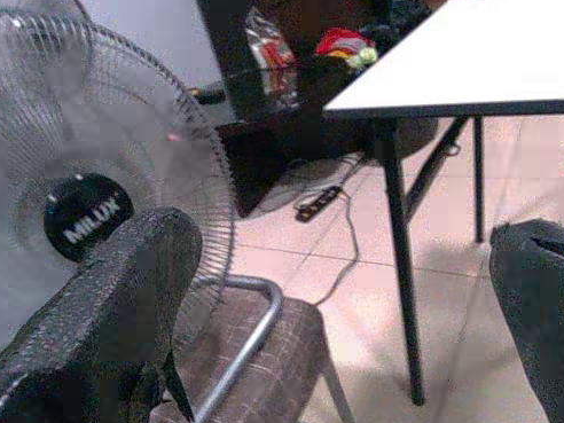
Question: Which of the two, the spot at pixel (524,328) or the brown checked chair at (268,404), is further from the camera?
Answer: The brown checked chair at (268,404).

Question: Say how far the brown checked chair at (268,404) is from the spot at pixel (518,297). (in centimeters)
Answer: 57 cm.

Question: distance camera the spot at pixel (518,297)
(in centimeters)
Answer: 9 cm.

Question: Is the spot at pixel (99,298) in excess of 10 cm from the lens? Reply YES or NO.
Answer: NO.

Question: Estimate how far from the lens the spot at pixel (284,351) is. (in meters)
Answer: 0.65 m.

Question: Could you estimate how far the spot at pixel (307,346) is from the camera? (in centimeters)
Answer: 67 cm.

